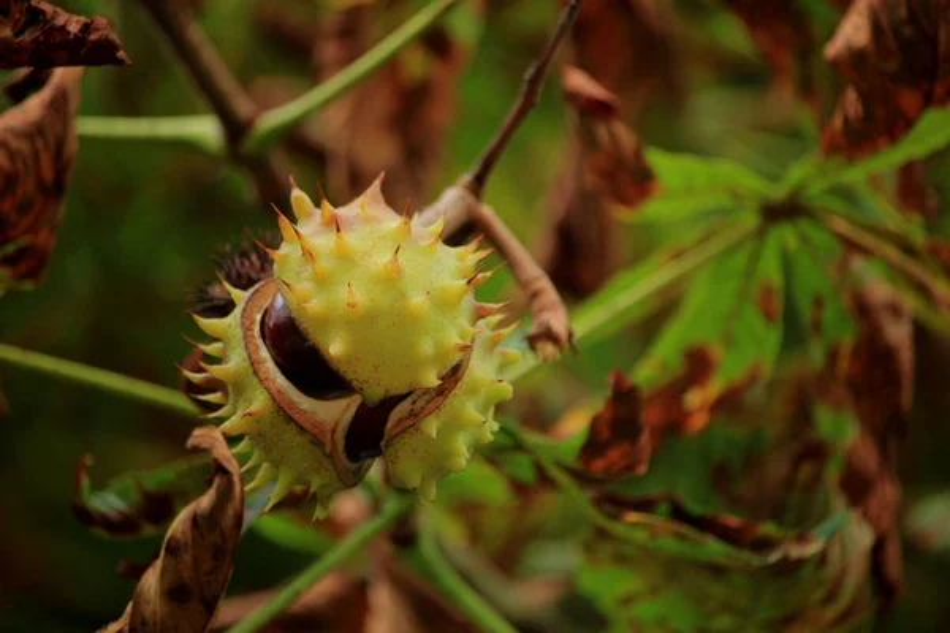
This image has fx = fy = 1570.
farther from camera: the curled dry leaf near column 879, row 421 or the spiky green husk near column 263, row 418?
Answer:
The curled dry leaf is deeper.
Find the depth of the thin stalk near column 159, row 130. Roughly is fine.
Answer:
It's 15 inches away.
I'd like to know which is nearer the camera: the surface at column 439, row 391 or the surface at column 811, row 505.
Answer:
It's the surface at column 439, row 391.
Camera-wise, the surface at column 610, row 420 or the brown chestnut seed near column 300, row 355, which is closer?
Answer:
The closer one is the brown chestnut seed near column 300, row 355.
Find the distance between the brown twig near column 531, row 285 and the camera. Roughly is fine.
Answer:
The depth is 11 inches.
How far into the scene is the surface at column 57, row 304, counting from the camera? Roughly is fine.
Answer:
Depth: 18 inches.
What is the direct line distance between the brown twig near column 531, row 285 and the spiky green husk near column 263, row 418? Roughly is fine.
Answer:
It's about 2 inches.
